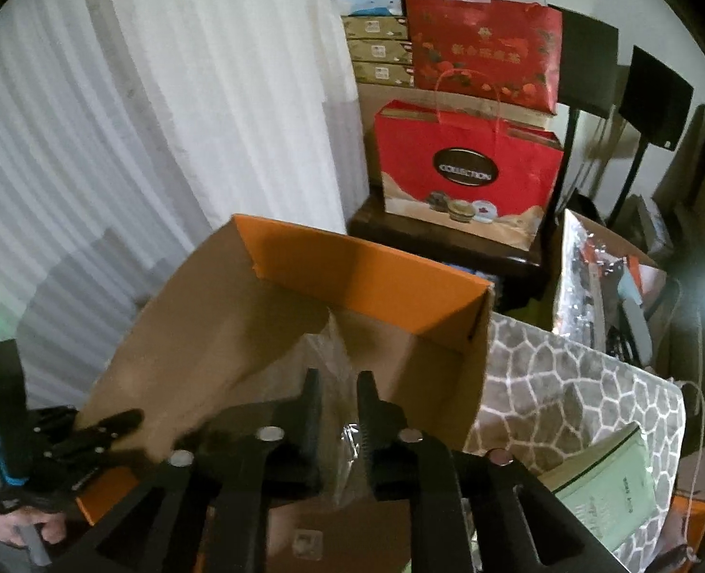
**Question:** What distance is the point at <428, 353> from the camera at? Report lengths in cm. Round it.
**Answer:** 25

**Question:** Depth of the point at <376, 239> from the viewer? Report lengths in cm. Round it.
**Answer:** 66

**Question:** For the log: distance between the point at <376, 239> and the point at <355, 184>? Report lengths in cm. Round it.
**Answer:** 13

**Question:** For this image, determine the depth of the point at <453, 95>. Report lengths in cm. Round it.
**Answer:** 44

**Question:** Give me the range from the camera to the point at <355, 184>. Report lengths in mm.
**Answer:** 643

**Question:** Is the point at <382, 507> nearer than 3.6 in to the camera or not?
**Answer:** no

